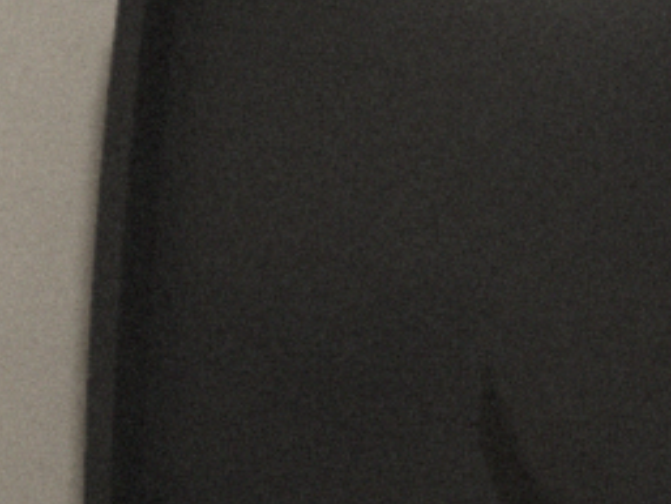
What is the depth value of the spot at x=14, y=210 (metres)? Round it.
0.21

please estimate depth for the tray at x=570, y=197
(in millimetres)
201

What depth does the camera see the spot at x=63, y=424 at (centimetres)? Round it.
21

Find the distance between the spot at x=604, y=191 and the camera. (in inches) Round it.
8

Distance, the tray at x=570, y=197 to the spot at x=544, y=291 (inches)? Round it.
1

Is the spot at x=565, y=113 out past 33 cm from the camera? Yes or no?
no

